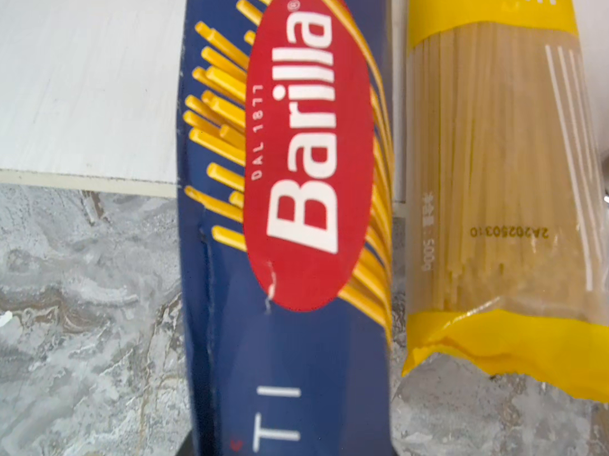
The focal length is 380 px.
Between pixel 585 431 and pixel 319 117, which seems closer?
pixel 319 117

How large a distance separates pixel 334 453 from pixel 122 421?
20.0cm

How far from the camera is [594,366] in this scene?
147 millimetres

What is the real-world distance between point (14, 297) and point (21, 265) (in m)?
0.021

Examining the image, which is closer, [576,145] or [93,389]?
[576,145]

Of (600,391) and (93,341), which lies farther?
(93,341)

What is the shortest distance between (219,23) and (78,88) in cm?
16.7

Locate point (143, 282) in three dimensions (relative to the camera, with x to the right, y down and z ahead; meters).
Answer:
(-0.107, 0.034, 0.241)

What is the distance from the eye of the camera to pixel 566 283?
0.481ft

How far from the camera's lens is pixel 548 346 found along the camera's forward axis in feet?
0.484

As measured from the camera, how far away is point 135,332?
0.230 meters

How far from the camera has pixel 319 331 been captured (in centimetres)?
6.8

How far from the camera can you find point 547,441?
0.212 metres

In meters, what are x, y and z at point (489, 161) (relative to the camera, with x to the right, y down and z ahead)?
(0.078, -0.026, 0.167)

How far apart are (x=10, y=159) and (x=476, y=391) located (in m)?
0.290

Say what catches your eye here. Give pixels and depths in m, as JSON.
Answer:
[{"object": "blue Barilla spaghetti pack", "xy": [289, 164], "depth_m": 0.081}]

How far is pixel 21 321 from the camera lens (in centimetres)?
23.1

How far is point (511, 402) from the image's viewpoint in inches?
8.60
